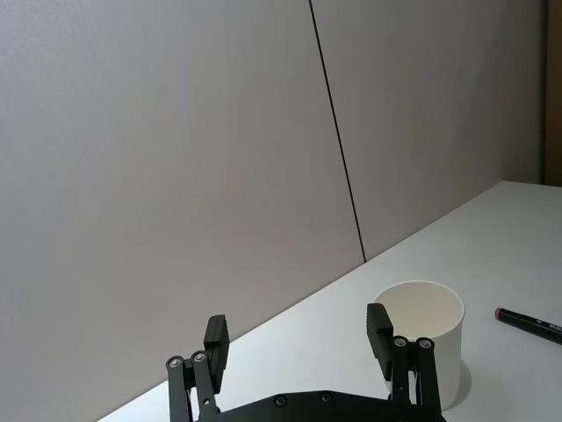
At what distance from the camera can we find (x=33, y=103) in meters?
0.365

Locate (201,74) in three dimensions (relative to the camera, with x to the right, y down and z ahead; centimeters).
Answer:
(-10.4, -16.9, 44.4)

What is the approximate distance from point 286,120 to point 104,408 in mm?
469

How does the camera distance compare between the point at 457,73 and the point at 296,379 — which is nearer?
the point at 296,379

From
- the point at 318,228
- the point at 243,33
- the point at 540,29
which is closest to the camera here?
the point at 243,33

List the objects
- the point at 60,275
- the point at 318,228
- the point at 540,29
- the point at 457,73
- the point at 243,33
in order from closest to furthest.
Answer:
the point at 60,275, the point at 243,33, the point at 318,228, the point at 457,73, the point at 540,29

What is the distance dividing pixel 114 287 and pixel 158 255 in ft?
0.214

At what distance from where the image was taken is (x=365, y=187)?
612 millimetres

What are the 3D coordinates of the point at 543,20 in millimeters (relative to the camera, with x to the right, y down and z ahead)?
(584, -414, 770)

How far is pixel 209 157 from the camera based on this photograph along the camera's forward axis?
46.8 cm

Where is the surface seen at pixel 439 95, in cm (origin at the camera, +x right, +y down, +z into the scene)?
(30.2, -21.2, 66.1)

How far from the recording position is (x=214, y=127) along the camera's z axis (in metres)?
0.464

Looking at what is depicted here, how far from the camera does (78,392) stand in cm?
43.8

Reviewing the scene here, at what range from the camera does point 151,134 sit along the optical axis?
16.82 inches

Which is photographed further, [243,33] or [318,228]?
[318,228]

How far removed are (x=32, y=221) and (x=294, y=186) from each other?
0.341 meters

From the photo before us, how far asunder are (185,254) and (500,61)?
74.7cm

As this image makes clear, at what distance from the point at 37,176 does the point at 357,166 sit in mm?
456

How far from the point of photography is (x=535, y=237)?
591mm

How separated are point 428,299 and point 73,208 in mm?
408

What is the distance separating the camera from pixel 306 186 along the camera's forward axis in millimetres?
552

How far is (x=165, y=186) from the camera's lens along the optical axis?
17.58 inches

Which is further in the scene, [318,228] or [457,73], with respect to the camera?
[457,73]
